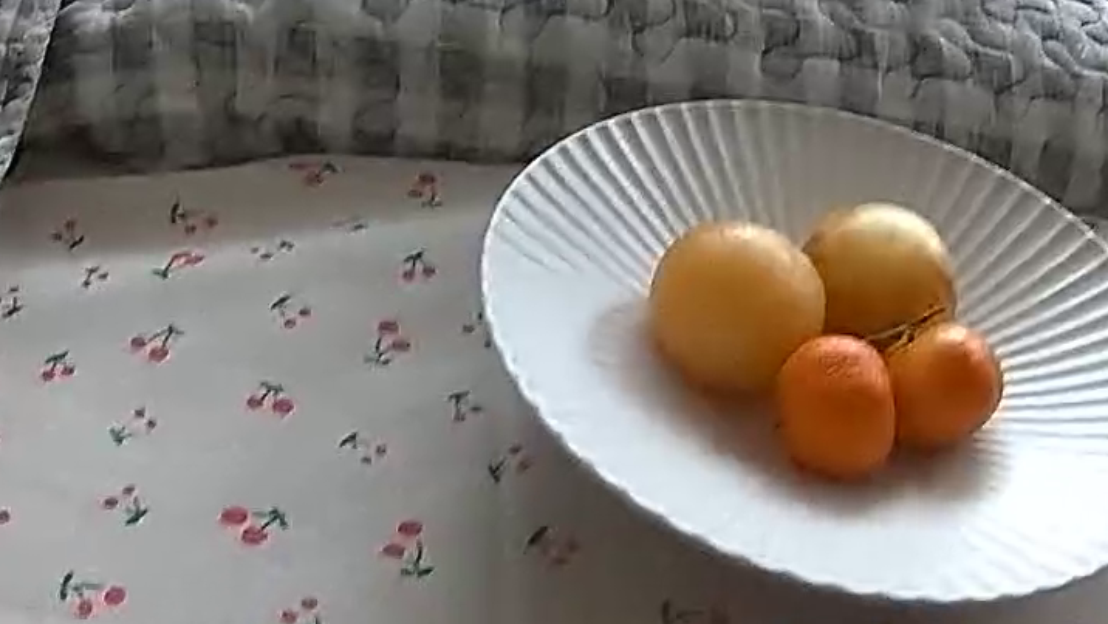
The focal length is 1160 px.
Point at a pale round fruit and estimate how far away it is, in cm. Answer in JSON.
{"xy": [734, 291], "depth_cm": 31.0}
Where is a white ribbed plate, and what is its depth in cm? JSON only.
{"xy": [1085, 451], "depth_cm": 29.6}
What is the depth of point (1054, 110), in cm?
41.9
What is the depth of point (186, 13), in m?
0.385
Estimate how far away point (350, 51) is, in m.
0.395
